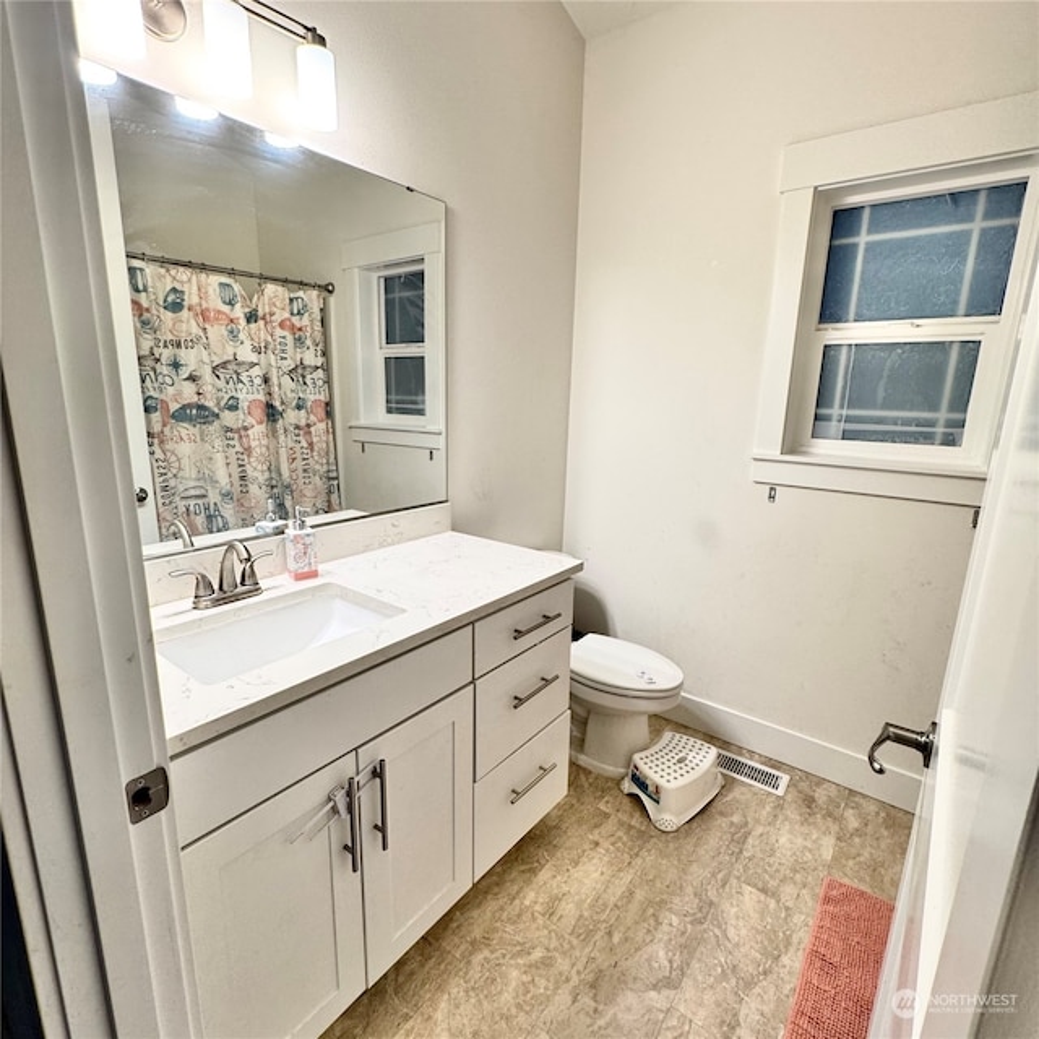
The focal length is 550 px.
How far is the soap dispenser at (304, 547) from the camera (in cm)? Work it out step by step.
Endpoints: (295, 506), (305, 580)
True size ≈ 18.3 cm
Size in pixels = √((305 − 295)² + (580 − 506)²) = 75 px
Distance from the camera = focal length × true size ÷ size in pixels = 550 × 18.3 ÷ 75 = 134.2 cm
